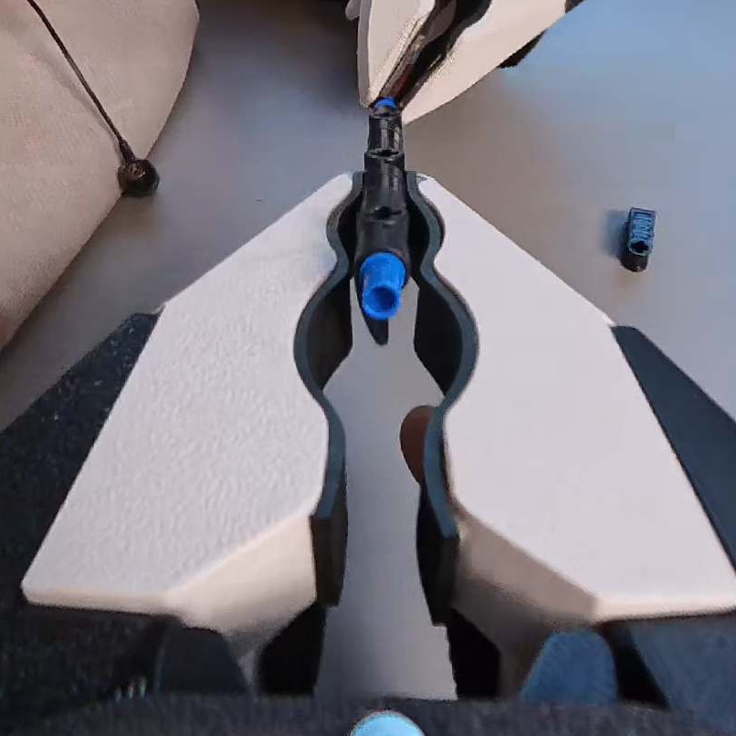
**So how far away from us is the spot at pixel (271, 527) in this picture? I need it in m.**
approximately 0.073 m

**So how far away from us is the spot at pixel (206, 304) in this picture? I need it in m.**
approximately 0.098 m

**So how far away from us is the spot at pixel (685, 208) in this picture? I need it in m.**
approximately 0.239 m

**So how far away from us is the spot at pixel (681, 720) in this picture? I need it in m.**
approximately 0.056 m

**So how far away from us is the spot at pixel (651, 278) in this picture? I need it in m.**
approximately 0.225 m

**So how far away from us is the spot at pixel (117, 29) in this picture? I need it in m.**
approximately 0.271 m

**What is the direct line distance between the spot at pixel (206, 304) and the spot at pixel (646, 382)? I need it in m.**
approximately 0.056 m

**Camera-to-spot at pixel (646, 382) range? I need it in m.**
approximately 0.086 m

